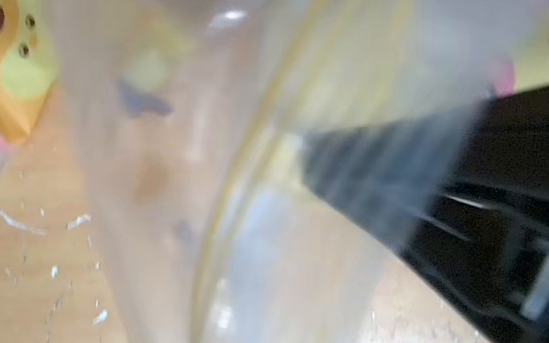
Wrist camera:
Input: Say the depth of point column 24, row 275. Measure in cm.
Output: About 31.5 cm from the camera.
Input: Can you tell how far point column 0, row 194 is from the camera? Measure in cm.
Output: Its depth is about 30.9 cm.
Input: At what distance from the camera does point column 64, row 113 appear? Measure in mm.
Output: Approximately 314 mm.
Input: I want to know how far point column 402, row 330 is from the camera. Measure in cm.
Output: Its depth is about 37.1 cm.
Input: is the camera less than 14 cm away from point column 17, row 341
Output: nope
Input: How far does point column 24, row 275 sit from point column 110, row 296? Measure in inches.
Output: Close to 2.5 in.
